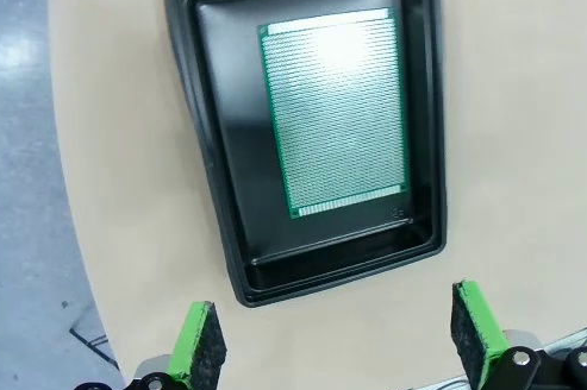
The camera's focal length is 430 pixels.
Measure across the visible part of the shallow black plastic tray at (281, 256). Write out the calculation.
Real size ≈ 13.3 cm
Opposite edges: (200, 143), (441, 103)
Size in the image = √((441 − 200)² + (143 − 103)²) = 244 px
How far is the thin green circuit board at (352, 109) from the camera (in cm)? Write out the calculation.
Real size ≈ 7.9 cm
Opposite edges: (273, 122), (401, 102)
Size in the image = √((401 − 273)² + (122 − 102)²) = 130 px
Depth = focal length × real size / size in the image = 430 × 7.9 / 130 = 26.1 cm
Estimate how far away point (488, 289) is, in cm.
34.8
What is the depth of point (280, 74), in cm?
23.1
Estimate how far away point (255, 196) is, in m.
0.253
